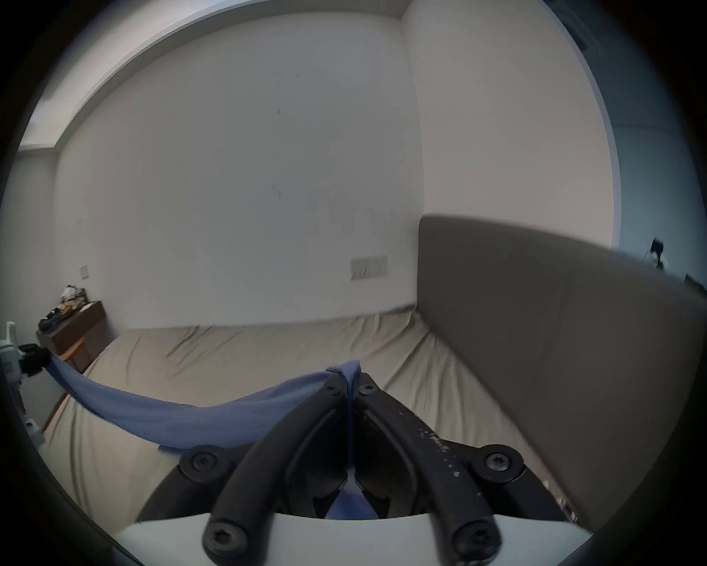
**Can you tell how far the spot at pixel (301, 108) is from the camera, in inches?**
Depth: 27.9 in.

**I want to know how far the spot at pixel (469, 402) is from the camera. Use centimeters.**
That's 50.4 cm.

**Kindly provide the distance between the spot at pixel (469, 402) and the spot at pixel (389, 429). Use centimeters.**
Best guess: 63.6 cm.

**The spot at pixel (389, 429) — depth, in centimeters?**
The camera is 6.1 cm from the spot at pixel (389, 429).

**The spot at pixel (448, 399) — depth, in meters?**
About 0.532 m.

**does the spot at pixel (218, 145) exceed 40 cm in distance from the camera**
Yes

